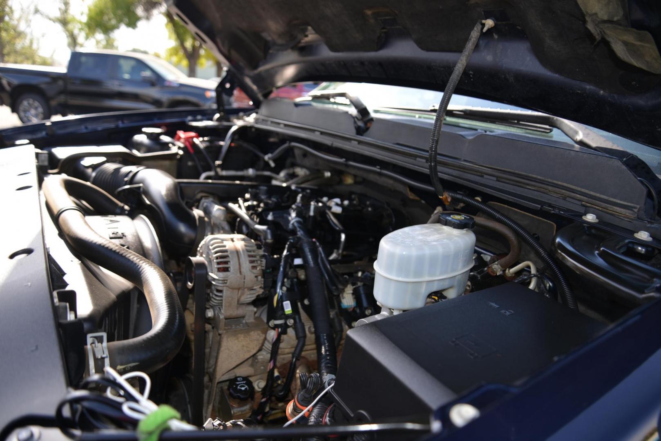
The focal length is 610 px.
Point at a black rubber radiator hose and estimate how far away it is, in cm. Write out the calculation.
Location: (128, 269)
Edge pixels: (56, 175), (171, 359)
Apparent size = √((171 - 56)² + (359 - 175)²) = 217 px
Physical size ≈ 33.5 cm
Distance = focal length × physical size / apparent size = 610 × 33.5 / 217 = 94.2 cm
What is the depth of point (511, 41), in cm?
111.5
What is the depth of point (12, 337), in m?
0.731
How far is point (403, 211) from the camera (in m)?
1.437
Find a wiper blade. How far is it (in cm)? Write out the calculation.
Location: (527, 123)
Edge pixels: (388, 107), (622, 149)
Apparent size = √((622 - 388)² + (149 - 107)²) = 238 px
Physical size ≈ 46.7 cm
Distance = focal length × physical size / apparent size = 610 × 46.7 / 238 = 119.7 cm
